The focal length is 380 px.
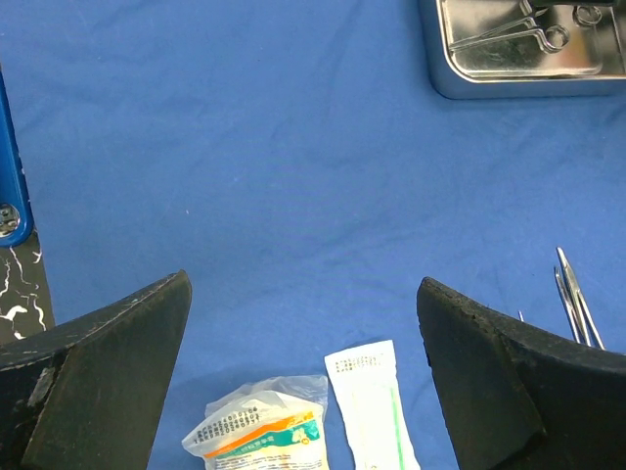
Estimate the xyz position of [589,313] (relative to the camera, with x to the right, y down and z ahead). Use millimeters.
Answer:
(270, 72, 361)

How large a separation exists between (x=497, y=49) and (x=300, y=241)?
0.287 m

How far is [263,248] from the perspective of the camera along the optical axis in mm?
329

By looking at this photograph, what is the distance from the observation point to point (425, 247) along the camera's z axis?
349mm

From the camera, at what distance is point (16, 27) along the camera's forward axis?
1.075 feet

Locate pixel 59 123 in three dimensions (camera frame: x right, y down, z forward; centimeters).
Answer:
(-20.9, -9.6, 32.1)

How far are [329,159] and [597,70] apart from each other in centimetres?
30.9

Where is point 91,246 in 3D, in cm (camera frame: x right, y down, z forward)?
(-17.5, 0.7, 31.1)

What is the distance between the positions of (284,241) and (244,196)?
52mm

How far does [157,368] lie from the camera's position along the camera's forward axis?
11.9 cm

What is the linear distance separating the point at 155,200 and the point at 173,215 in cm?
2.1

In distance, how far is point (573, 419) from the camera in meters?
0.061

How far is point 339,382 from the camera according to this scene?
318 millimetres

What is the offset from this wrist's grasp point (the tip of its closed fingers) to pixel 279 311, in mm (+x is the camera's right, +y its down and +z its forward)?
(-21, 43, 174)

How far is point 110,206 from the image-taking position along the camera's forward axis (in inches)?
12.50

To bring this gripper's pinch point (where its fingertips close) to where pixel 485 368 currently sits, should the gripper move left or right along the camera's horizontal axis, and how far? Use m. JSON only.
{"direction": "right", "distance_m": 0.045}

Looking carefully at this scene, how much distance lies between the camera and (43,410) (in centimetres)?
6.8

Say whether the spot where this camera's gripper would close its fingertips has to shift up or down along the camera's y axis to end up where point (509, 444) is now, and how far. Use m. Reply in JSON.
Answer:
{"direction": "down", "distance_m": 0.025}

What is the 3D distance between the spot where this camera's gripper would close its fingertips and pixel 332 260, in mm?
188

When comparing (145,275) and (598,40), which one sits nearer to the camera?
(145,275)

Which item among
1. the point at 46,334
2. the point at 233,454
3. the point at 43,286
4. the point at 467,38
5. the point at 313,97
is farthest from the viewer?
the point at 467,38

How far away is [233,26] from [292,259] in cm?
22.4

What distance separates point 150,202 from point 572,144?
41.1cm

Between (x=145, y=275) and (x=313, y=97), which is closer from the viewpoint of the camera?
(x=145, y=275)

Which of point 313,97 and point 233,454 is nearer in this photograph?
point 233,454

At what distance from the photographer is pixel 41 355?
0.236 ft

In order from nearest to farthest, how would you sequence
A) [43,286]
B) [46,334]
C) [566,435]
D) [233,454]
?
[566,435] < [46,334] < [233,454] < [43,286]
